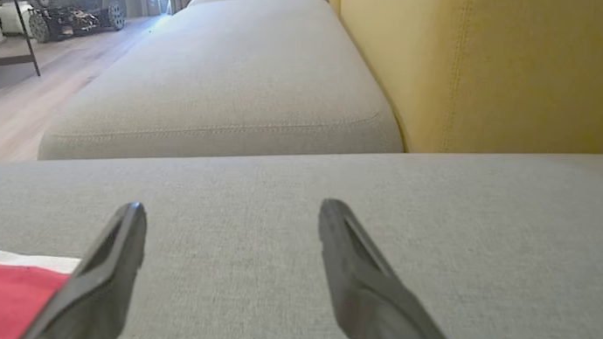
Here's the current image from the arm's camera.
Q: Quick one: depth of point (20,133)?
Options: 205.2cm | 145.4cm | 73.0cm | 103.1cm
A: 145.4cm
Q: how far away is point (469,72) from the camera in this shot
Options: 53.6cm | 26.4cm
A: 53.6cm
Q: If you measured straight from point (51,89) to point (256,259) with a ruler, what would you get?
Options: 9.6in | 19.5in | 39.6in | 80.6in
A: 80.6in
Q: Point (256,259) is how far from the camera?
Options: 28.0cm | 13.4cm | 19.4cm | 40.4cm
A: 28.0cm
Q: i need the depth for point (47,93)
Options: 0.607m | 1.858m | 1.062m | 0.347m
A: 1.858m
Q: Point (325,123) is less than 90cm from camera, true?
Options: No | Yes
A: Yes
